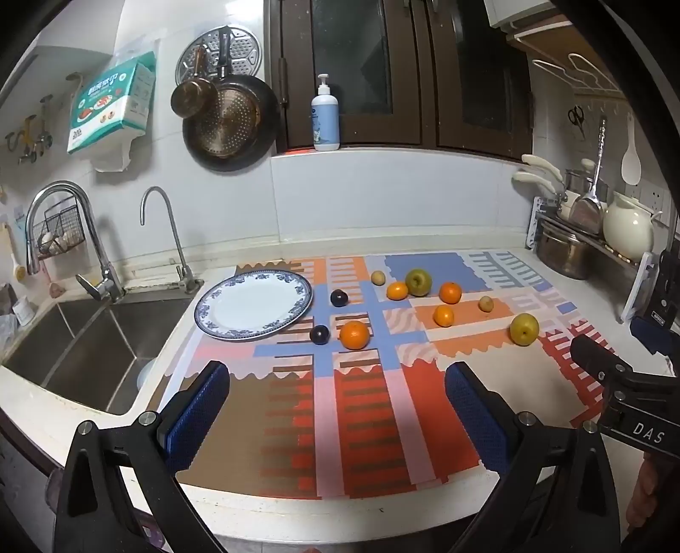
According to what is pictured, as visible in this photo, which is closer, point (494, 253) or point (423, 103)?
point (423, 103)

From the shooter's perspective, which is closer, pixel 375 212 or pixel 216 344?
pixel 216 344

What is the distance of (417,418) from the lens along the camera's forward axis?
9.72 inches

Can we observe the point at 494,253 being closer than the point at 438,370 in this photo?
No

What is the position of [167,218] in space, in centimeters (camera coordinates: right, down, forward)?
(-43.1, -17.9, 54.5)

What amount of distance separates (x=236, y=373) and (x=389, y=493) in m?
0.237

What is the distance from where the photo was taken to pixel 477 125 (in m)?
0.534

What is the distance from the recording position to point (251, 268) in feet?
1.884

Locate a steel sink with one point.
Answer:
[85, 336]

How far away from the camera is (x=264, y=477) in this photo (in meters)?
0.195

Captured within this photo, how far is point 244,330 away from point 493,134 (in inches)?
30.84

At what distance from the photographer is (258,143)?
18.01 inches

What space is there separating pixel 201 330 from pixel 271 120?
427mm

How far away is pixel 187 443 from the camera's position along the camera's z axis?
62 millimetres

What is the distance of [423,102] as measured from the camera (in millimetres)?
507

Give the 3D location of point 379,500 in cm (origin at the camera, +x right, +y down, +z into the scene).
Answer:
(3.8, 18.6, 17.3)

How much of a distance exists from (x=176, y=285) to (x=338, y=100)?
1.976 ft

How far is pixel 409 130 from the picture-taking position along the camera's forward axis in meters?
0.547

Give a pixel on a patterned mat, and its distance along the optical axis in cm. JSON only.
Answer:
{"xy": [366, 409], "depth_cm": 26.4}
